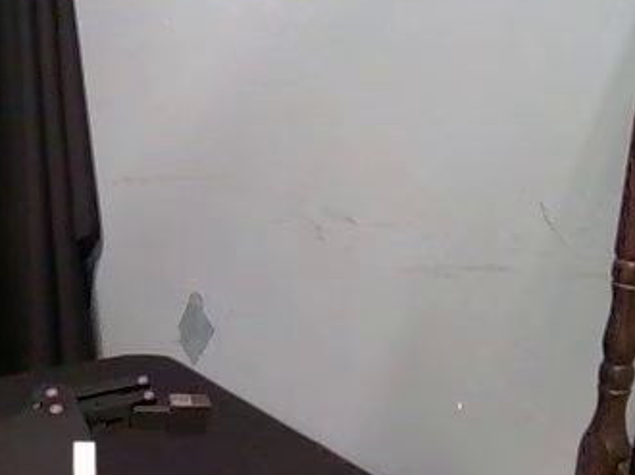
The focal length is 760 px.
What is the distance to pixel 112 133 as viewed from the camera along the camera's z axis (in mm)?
843

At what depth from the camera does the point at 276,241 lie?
631 mm

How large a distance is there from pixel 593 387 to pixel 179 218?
44.3 cm

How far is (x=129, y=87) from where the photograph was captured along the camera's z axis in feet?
2.617

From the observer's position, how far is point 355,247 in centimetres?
55.9

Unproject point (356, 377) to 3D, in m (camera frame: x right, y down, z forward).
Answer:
(0.028, 0.105, 0.567)

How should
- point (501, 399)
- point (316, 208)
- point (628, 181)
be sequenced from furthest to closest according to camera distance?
point (316, 208) > point (501, 399) > point (628, 181)

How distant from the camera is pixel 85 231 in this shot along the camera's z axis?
34.49 inches

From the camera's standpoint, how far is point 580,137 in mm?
421

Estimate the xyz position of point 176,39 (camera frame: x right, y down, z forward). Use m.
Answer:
(-0.134, -0.186, 0.719)

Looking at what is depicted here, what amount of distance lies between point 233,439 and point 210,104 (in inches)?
11.62

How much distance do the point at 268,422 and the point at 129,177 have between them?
1.097ft

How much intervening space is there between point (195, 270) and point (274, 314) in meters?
0.129

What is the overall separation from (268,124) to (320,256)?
0.390 ft

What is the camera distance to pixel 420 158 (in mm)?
505

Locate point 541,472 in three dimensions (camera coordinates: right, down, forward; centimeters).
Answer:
(12.8, 13.6, 44.9)

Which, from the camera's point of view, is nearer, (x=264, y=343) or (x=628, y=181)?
(x=628, y=181)

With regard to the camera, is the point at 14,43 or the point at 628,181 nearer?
the point at 628,181

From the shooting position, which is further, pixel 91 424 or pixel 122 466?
pixel 122 466

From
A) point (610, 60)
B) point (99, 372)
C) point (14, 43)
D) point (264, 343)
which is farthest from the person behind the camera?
point (14, 43)

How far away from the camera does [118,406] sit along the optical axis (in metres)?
0.302

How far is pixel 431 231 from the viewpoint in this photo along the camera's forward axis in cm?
50.2

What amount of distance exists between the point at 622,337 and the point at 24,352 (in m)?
0.744
